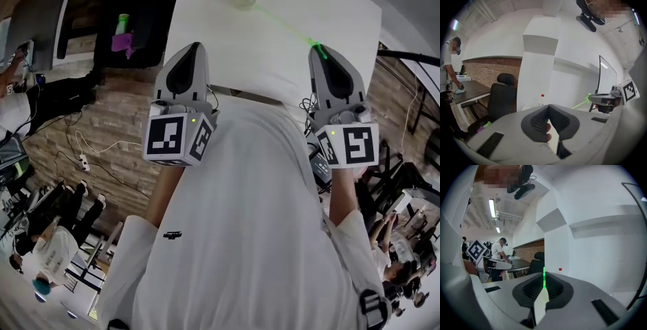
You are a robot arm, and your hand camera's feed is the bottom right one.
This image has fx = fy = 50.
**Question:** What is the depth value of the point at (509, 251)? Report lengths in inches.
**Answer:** about 169.4 in

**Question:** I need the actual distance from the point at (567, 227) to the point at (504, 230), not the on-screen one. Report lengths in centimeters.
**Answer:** about 505.4 cm

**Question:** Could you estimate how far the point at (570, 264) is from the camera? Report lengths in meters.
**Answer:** about 0.476 m

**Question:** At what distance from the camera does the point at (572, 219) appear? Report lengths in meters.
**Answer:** about 0.460 m

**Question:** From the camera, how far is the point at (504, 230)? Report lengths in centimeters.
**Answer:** about 356.0 cm

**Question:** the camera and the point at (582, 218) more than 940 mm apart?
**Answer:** no

